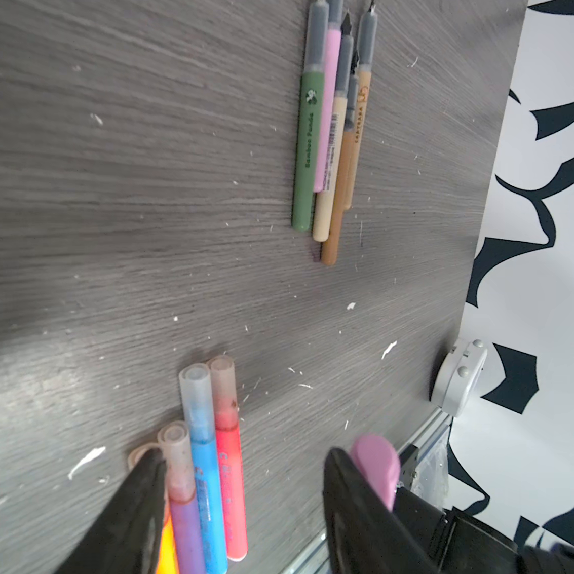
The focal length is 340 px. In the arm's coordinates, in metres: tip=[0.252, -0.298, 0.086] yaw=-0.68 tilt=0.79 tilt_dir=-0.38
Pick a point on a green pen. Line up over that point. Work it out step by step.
Green pen: at (312, 81)
Going straight down, the gripper lands at: (117, 371)
Offset right in the image ≈ 0.113 m
Offset up in the image ≈ 0.122 m
Image right, in the arm's axes = (cos(yaw), sin(yaw)) = (cos(-0.68), sin(-0.68)) = (0.778, -0.629)
Image up, in the arm's axes = (-sin(yaw), cos(yaw)) = (0.629, 0.778)
Move = offset right × image right + offset up × image up = 0.113 × (0.778, -0.629) + 0.122 × (0.629, 0.778) = (0.165, 0.024) m
New position = tip + move = (0.252, -0.298) + (0.165, 0.024) = (0.417, -0.274) m
Distance to move = √(0.165² + 0.024²) = 0.167 m
Lined up to begin with (within 0.02 m)? 0.167 ≥ 0.02, so no
